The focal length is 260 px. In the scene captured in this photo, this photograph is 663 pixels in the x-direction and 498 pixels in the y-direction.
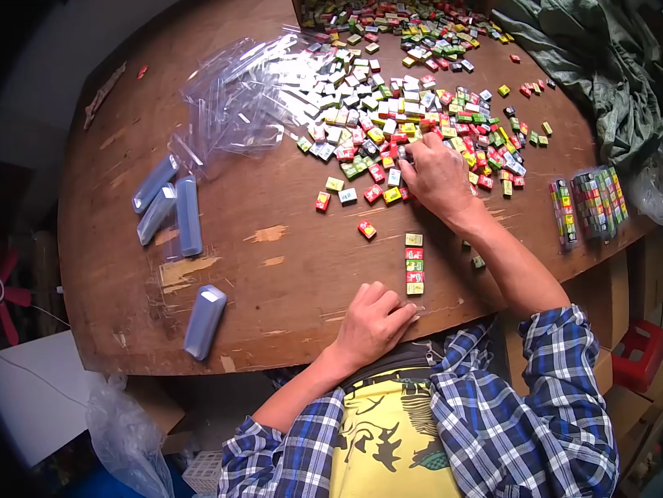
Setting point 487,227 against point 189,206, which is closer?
point 487,227

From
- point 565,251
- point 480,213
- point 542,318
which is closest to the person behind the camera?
point 542,318

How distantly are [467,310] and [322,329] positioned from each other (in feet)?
0.773

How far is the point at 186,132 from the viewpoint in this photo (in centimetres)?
42.1

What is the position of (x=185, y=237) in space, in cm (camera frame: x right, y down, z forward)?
(-25.3, -2.1, 38.9)

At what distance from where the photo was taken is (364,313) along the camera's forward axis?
0.325m

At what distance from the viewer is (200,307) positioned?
37.6cm

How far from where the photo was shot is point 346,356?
1.095 ft

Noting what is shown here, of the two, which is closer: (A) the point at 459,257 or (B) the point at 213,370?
(A) the point at 459,257

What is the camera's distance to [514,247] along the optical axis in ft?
0.839

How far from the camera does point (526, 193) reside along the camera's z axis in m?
0.348

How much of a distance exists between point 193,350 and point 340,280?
29.4 centimetres

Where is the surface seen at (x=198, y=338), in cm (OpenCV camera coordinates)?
(-23.3, 15.2, 38.1)

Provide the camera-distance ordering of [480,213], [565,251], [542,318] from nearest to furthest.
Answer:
[542,318], [480,213], [565,251]

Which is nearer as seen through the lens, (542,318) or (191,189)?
(542,318)

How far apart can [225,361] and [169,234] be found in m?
0.257

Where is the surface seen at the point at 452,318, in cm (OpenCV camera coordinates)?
(19.0, 11.1, 36.3)

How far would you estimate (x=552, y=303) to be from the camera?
22.1 centimetres

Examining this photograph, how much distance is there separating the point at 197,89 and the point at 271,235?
366mm

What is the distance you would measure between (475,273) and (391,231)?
15.3 cm

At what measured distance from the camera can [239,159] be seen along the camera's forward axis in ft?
1.306

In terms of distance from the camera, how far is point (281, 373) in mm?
453

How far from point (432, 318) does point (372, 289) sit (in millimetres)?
116
